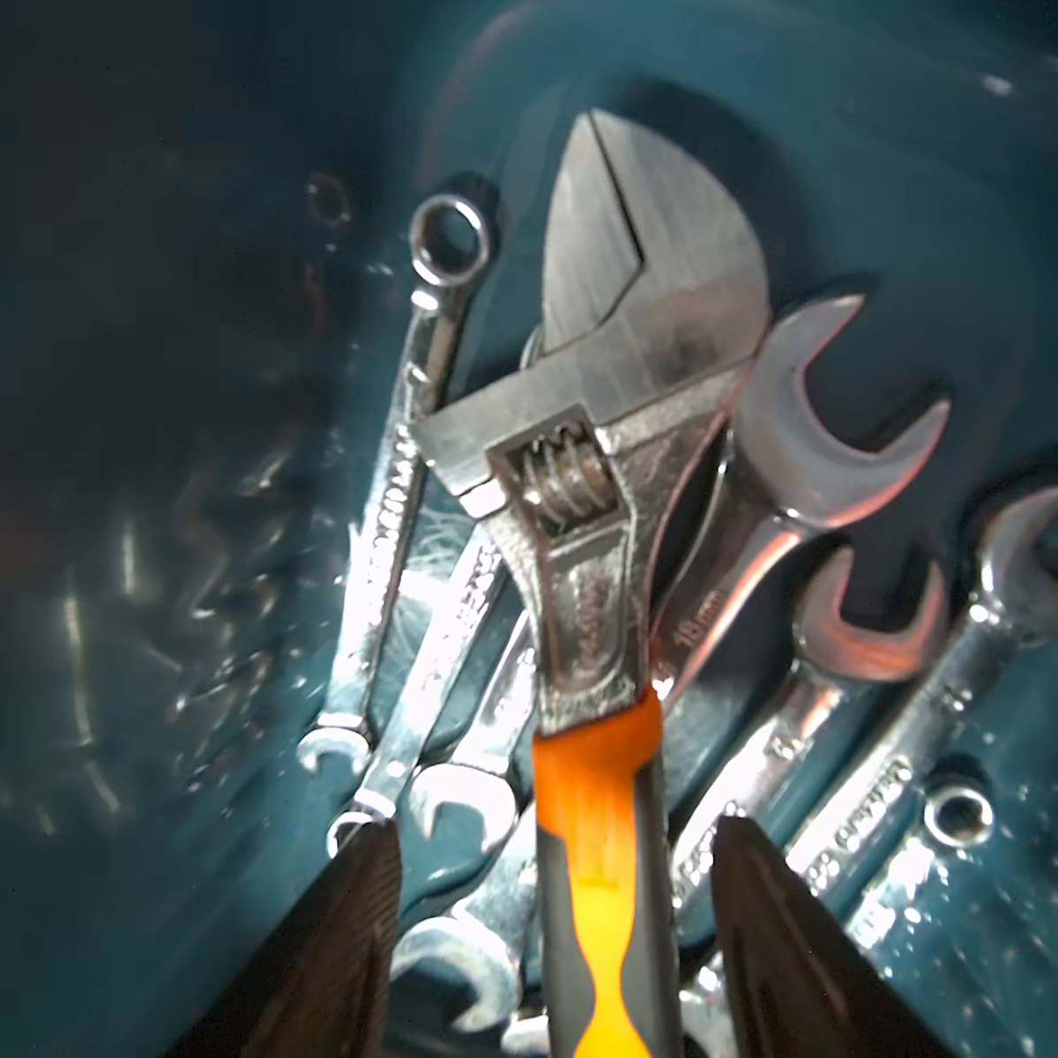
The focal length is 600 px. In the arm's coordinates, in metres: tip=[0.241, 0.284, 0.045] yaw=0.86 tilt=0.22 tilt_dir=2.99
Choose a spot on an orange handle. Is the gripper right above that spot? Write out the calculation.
Orange handle: at (607, 967)
Where the gripper would land: (552, 860)
Error right in the picture ≈ 0.010 m
Error up in the picture ≈ -0.014 m
Picture right, in the arm's axes = (cos(yaw), sin(yaw)) = (cos(0.86), sin(0.86)) = (0.652, 0.758)
Picture up, in the arm's axes = (-sin(yaw), cos(yaw)) = (-0.758, 0.652)
Move = error right · picture right + error up · picture up = 0.010 · (0.652, 0.758) + (-0.014) · (-0.758, 0.652) = (0.017, -0.002) m
Goal = tip + move = (0.241, 0.284) + (0.017, -0.002) = (0.258, 0.282) m
Length of the move = √(0.017² + (-0.002)²) = 0.017 m
Lined up (within 0.02 m)? 0.017 < 0.02, so yes
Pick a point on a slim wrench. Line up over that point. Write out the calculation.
Slim wrench: at (443, 288)
Where the gripper would land: (552, 860)
Error right in the picture ≈ -0.022 m
Error up in the picture ≈ 0.082 m
Picture right, in the arm's axes = (cos(yaw), sin(yaw)) = (cos(0.86), sin(0.86)) = (0.652, 0.758)
Picture up, in the arm's axes = (-sin(yaw), cos(yaw)) = (-0.758, 0.652)
Move = error right · picture right + error up · picture up = -0.022 · (0.652, 0.758) + 0.082 · (-0.758, 0.652) = (-0.076, 0.037) m
Goal = tip + move = (0.241, 0.284) + (-0.076, 0.037) = (0.165, 0.321) m
Length of the move = √((-0.076)² + 0.037²) = 0.085 m
Lined up before the move (within 0.02 m)? 0.085 ≥ 0.02, so no
